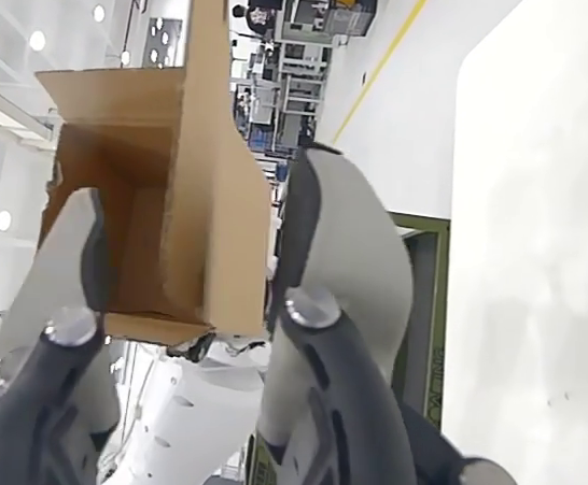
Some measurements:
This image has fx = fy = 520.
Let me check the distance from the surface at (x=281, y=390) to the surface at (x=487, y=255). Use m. 0.489m.
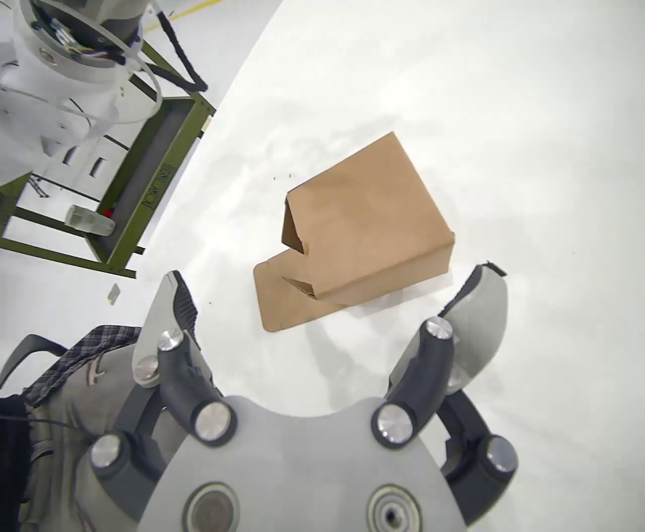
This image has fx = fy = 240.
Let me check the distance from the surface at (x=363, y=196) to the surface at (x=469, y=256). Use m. 0.104m.
